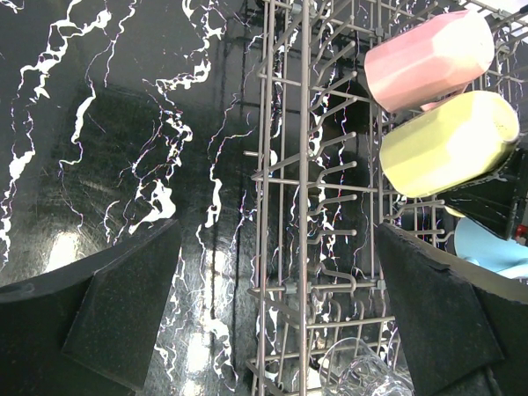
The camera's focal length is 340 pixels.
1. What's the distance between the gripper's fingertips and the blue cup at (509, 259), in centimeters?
34.6 centimeters.
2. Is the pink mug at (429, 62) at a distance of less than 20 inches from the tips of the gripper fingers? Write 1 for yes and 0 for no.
1
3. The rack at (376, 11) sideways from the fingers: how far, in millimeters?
Right 131 millimeters.
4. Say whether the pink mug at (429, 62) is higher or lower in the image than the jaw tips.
Higher.
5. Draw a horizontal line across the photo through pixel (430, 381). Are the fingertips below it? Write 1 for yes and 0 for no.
0.
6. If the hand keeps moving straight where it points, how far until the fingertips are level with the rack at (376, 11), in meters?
0.422 meters.
